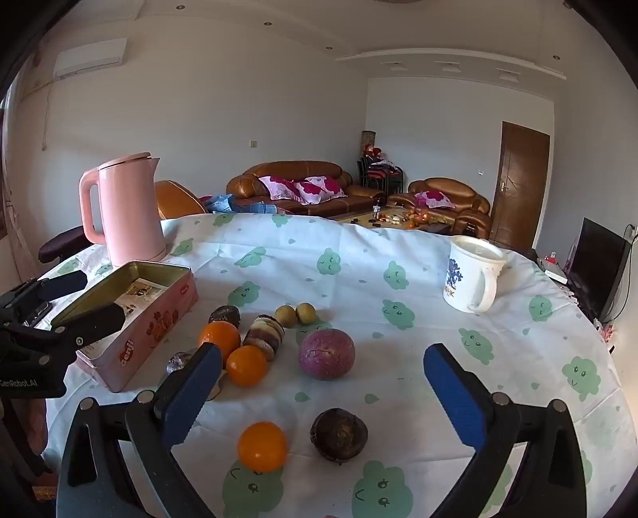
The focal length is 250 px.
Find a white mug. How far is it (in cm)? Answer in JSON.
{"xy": [475, 265], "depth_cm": 29.0}
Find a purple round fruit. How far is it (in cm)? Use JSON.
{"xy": [326, 353], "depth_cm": 19.7}
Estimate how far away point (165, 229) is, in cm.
50.7
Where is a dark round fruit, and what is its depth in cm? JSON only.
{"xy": [339, 436], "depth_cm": 14.4}
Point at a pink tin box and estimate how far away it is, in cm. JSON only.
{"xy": [156, 322], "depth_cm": 23.2}
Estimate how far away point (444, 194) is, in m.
3.24
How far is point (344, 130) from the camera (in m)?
3.78
